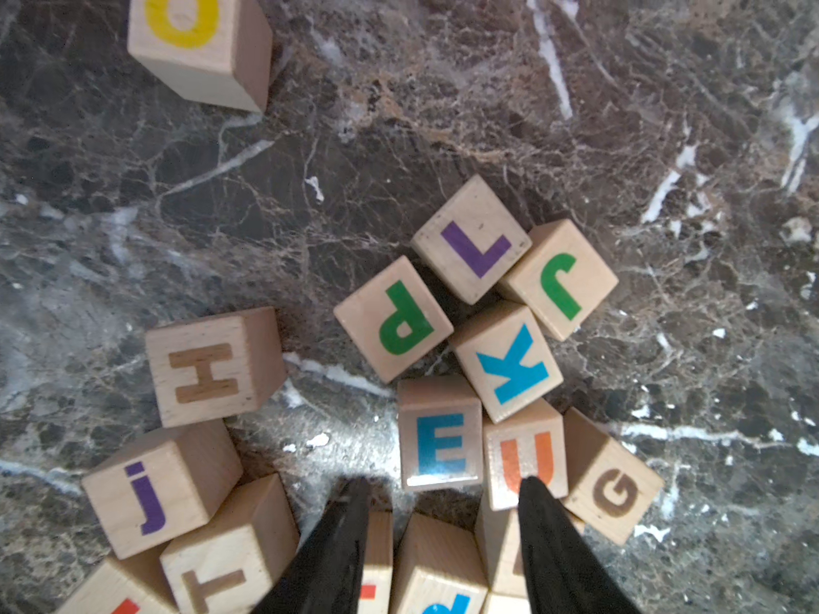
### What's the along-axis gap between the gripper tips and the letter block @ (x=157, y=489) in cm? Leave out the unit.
0.9

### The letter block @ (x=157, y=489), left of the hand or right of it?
left

